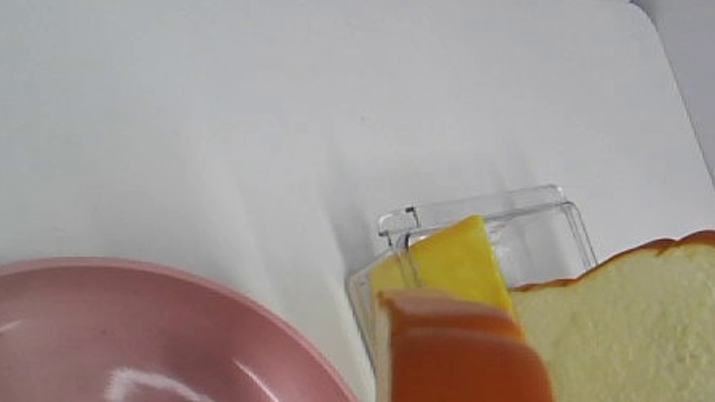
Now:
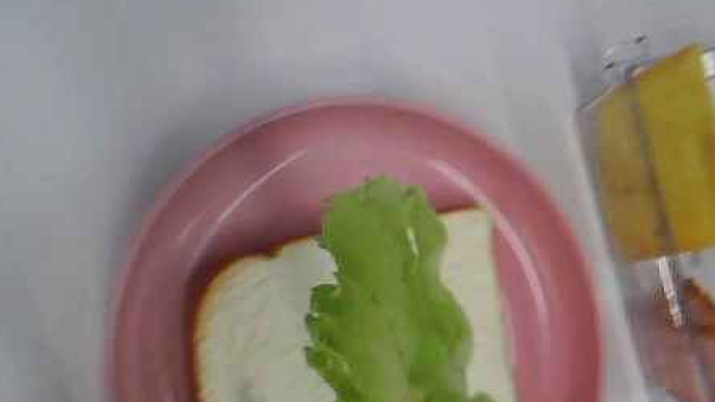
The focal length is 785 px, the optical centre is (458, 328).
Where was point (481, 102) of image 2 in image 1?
[240, 267]
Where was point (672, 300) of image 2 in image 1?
out of view
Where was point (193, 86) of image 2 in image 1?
out of view
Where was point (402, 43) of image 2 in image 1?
[144, 199]
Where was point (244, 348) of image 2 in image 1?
out of view
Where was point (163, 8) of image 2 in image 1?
out of view
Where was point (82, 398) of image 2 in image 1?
out of view
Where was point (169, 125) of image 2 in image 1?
out of view
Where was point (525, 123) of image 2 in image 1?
[292, 290]
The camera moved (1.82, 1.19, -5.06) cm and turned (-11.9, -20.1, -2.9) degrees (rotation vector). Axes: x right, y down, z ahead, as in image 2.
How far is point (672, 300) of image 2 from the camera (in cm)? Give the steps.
In image 1: out of view, so can't triangulate
Depth by eye ≈ 36.1 cm
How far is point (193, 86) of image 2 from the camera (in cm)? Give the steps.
In image 1: out of view, so can't triangulate
Depth by eye ≈ 32.2 cm
